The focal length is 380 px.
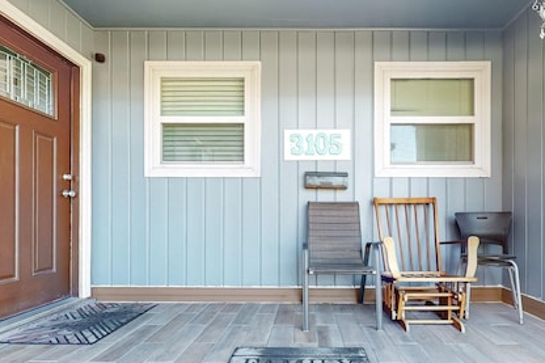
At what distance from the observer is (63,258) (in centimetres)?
316

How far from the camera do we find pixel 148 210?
3394 mm

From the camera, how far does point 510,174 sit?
3064 millimetres

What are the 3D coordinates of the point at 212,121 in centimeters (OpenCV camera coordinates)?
(-51, -51, 343)

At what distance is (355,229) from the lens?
3074 millimetres

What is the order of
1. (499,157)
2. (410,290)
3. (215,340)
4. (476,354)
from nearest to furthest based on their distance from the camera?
(476,354)
(215,340)
(410,290)
(499,157)

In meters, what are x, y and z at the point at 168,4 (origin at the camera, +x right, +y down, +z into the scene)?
(-0.78, -1.33, 3.08)

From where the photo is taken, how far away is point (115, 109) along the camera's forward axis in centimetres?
349

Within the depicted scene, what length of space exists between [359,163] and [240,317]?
1.62 metres

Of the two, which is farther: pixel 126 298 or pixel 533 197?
pixel 126 298

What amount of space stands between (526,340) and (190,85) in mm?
3166

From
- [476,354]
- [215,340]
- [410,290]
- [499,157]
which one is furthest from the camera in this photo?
[499,157]

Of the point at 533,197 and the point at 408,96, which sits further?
the point at 408,96

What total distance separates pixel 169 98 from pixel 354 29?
5.65 feet

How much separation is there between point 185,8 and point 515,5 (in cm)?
253

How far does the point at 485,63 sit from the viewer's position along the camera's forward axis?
3274mm

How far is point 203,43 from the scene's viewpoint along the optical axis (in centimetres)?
348

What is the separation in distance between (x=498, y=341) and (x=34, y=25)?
363cm

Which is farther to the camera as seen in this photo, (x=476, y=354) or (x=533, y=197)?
(x=533, y=197)

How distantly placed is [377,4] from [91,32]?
7.95 ft

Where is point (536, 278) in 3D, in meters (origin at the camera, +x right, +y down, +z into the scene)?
(1.97, 0.72, 2.65)

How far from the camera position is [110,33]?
3555mm

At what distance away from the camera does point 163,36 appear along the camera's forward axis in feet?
11.5
